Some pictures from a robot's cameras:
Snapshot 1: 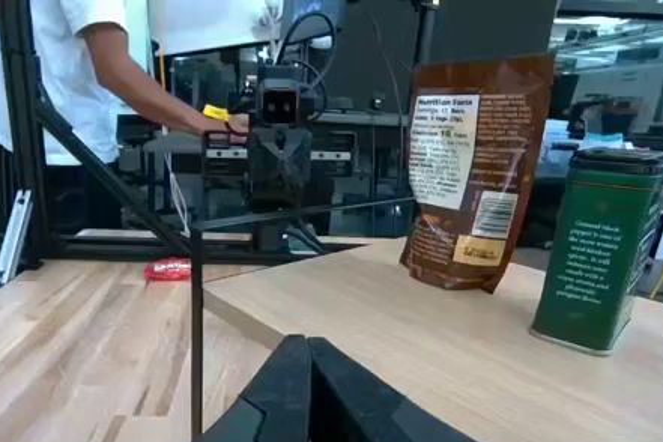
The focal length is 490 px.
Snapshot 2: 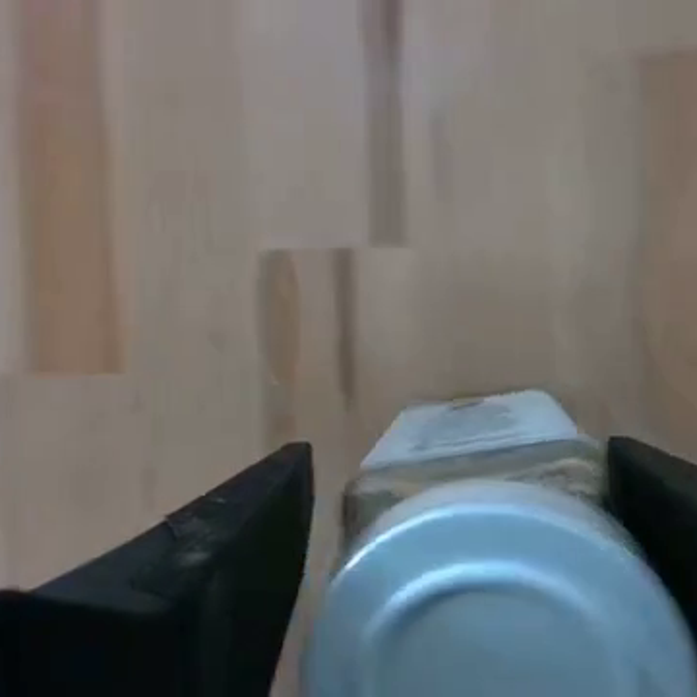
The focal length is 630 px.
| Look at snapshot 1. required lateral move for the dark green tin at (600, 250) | right |
